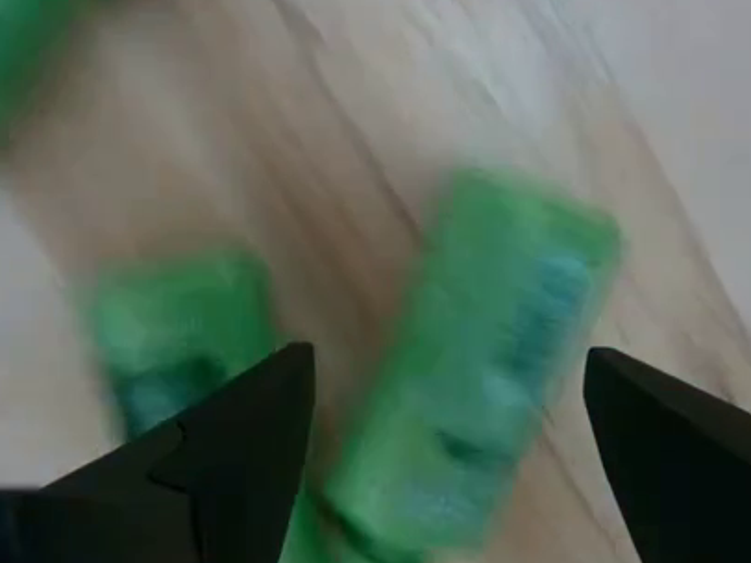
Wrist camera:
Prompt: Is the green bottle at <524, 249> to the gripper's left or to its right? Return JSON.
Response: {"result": "right"}

